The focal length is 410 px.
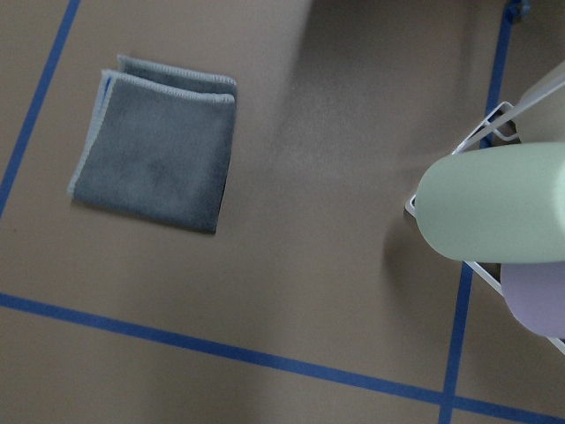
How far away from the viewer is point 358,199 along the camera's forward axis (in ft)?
1.154

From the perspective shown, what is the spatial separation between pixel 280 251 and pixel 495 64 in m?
0.263

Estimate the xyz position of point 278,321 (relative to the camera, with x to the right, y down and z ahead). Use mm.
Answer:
(-4, 90, 334)

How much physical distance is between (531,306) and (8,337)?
1.276ft

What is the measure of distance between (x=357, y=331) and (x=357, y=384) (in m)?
0.041

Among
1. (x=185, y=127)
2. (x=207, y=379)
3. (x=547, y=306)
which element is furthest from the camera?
(x=185, y=127)

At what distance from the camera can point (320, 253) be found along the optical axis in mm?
343

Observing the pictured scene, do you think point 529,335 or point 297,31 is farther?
point 297,31

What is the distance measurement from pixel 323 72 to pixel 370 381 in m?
0.267

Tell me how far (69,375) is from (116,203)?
0.464 feet

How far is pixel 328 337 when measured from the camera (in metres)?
0.332

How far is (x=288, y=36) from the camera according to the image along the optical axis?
37.6 cm

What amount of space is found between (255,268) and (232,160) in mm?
96

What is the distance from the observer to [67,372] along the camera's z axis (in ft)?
1.062

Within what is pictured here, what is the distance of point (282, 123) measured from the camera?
0.362 metres

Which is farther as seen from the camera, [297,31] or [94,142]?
[297,31]

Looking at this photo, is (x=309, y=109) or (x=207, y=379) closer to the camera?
(x=207, y=379)

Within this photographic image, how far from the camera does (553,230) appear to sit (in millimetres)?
203

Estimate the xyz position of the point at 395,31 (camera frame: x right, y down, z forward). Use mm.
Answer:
(103, -167, 379)

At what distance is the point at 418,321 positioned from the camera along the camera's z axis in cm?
33.6

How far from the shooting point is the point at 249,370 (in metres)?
0.327

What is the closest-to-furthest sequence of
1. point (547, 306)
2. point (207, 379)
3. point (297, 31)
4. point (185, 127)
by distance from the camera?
point (547, 306), point (207, 379), point (185, 127), point (297, 31)

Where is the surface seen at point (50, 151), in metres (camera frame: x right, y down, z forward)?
(-0.202, -0.051, 0.354)
